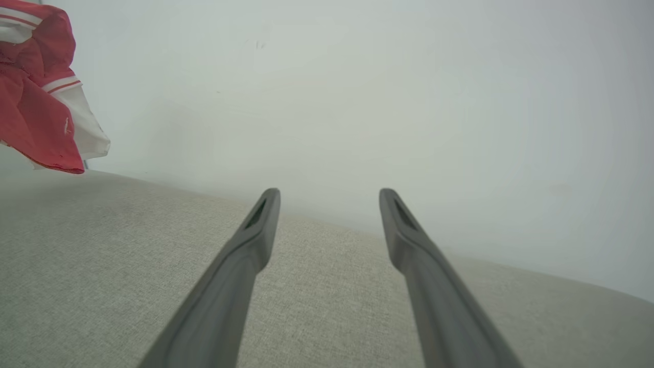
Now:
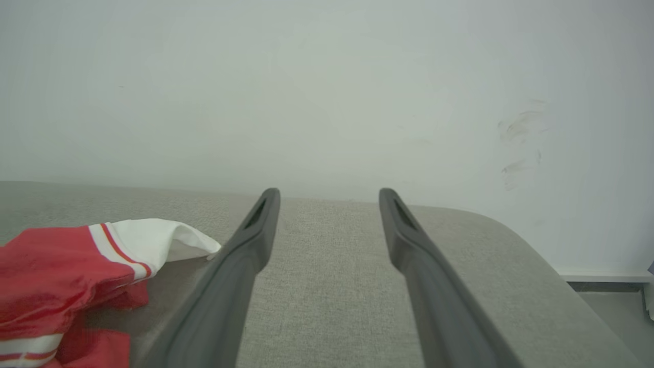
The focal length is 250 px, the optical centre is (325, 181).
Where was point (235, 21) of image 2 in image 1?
[346, 30]
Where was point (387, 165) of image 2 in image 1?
[508, 212]
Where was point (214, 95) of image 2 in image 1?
[309, 109]
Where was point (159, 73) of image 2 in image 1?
[257, 83]
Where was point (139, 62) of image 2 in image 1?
[240, 70]
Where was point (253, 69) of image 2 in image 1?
[357, 83]
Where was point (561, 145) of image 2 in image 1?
out of view
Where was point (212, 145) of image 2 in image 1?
[298, 162]
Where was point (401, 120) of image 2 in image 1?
[540, 157]
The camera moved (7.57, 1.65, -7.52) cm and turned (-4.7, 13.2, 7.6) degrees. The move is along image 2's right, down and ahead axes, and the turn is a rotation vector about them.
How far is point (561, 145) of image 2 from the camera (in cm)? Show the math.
Same point in image 1: out of view, so can't triangulate
Estimated depth ≈ 51.8 cm
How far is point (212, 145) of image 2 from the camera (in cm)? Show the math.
Same point in image 1: (298, 162)
Lens distortion: small
With the camera's turn undone = (298, 162) rotated by (4.7, -13.2, -7.6) degrees = (233, 148)
Parallax in x = 233 - 212 = 21 px
Pixels from centre = 233 - 325 = -92 px
Depth = (focal length * move right - pixels from centre * move ahead) / parallax = (250 * 7.57 - (-92) * (-7.52)) / 21 = (1892.5 - 691.84) / 21 = 1200.66 / 21 = 57.2 cm
